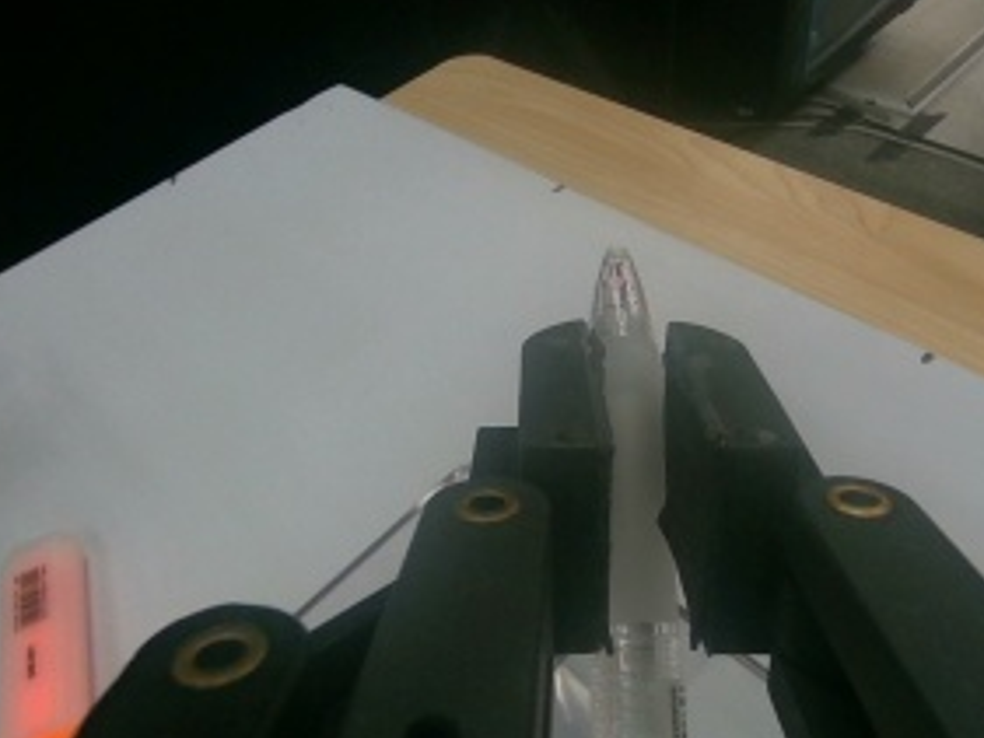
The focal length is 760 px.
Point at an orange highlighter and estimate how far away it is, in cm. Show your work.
Pixel: (47, 701)
Edge pixels: (2, 673), (90, 677)
Span in the image = sqrt((90 - 2)^2 + (677 - 673)^2) = 88 px
True span ≈ 2.7 cm
Distance from the camera = focal length * true span / span in the image = 760 * 2.7 / 88 = 23.3 cm
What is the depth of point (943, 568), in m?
0.065
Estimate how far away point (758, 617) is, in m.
0.082
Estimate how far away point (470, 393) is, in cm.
31.5
